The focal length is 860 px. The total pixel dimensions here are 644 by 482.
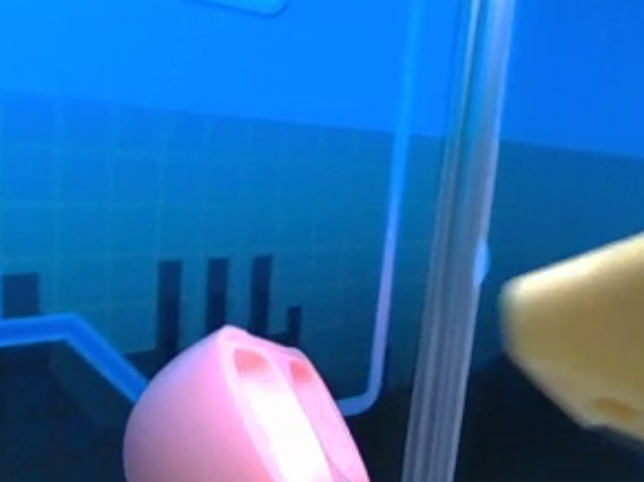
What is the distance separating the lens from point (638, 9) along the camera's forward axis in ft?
2.36

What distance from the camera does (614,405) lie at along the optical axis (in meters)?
0.16

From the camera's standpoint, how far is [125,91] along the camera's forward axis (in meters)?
0.60

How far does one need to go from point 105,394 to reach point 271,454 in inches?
22.96

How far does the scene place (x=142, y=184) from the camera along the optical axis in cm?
62.0

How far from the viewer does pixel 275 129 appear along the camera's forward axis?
2.272 ft

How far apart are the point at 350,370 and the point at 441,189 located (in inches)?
7.68

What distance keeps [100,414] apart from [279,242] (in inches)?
7.72

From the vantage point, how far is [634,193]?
28.58 inches

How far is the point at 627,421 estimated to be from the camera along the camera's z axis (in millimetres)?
161

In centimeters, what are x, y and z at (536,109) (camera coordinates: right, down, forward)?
(19.8, -12.0, 79.2)

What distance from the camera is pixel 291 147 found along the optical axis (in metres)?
0.71

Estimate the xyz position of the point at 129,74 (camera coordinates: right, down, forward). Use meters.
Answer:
(-0.125, -0.108, 0.602)

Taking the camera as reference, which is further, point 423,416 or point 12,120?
point 423,416

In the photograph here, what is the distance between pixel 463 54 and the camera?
0.81m

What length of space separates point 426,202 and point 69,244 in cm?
35.8

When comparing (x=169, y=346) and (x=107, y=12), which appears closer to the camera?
(x=107, y=12)

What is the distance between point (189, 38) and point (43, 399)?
0.27 m

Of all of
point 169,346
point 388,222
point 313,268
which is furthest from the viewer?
point 388,222

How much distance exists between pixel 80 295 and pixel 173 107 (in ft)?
0.47

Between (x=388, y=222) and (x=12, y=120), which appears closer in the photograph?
(x=12, y=120)

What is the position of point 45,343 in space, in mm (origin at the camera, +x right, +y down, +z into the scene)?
(-181, 69, 585)

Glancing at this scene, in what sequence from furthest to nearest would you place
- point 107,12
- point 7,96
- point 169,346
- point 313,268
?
point 313,268 > point 169,346 > point 107,12 > point 7,96
